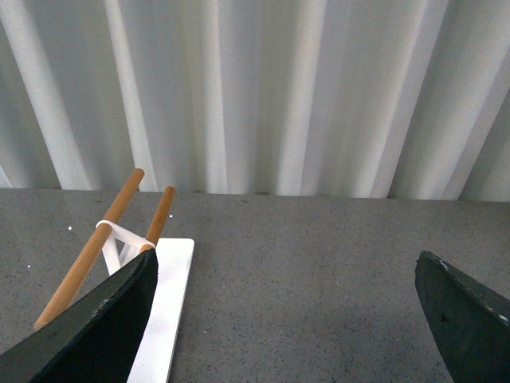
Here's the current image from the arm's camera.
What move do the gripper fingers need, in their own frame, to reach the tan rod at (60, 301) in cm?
left by 16.3 centimetres; down by 12.9 centimetres; forward by 9.8 centimetres
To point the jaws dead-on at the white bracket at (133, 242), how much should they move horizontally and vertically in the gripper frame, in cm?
left by 14.0 centimetres; down by 14.7 centimetres
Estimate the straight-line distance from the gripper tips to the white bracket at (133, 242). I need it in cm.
28.2 centimetres
